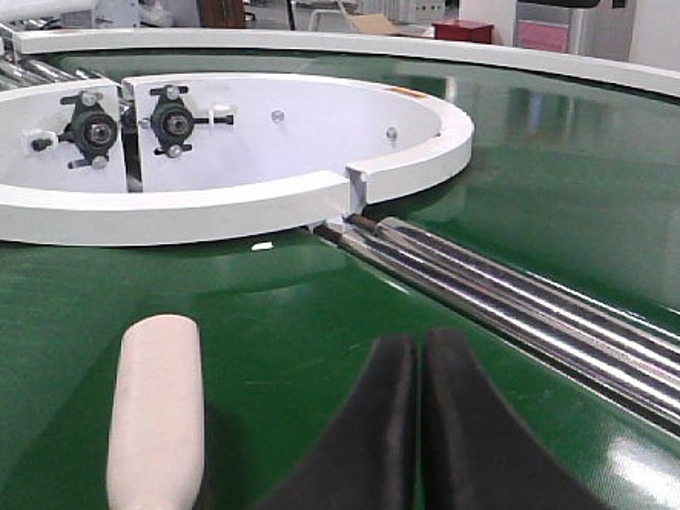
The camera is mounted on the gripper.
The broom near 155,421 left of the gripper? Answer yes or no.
Yes.
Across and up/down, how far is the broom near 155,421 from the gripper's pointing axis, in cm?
10.8 centimetres to the left, 13.5 centimetres down.
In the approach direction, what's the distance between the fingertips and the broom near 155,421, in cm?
Approx. 16.8 centimetres.
